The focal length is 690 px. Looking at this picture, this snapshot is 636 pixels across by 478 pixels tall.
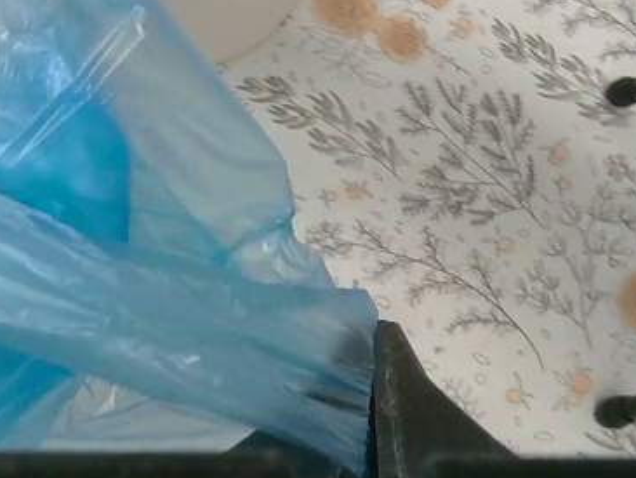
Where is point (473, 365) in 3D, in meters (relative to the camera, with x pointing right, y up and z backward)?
(0.091, -0.074, -0.390)

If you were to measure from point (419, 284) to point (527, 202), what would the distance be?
8.4 centimetres

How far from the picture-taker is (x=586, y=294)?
400 millimetres

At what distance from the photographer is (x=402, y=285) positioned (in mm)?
396

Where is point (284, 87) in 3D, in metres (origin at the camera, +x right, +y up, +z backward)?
(-0.019, 0.090, -0.412)

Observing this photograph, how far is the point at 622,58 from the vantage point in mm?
425

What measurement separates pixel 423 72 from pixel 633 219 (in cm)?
16.0

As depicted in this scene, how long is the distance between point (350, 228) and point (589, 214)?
14.9cm

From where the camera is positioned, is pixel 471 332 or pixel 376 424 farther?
pixel 471 332

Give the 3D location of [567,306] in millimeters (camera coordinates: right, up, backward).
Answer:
(150, -41, -398)

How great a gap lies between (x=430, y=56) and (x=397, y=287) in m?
0.14

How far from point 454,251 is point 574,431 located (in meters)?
0.13

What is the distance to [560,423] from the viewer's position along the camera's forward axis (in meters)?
0.39

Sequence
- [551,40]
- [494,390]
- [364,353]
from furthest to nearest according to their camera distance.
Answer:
[551,40] > [494,390] > [364,353]

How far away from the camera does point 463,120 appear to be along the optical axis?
0.41 m

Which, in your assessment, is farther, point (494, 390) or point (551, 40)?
point (551, 40)

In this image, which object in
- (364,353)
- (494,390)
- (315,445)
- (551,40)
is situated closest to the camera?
(315,445)

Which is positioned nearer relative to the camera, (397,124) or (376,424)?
(376,424)

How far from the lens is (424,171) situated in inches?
16.05

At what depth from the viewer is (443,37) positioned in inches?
16.61

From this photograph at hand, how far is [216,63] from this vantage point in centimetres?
40.7

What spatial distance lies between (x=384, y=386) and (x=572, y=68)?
1.236 ft

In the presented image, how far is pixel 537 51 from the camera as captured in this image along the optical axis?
42.3 cm
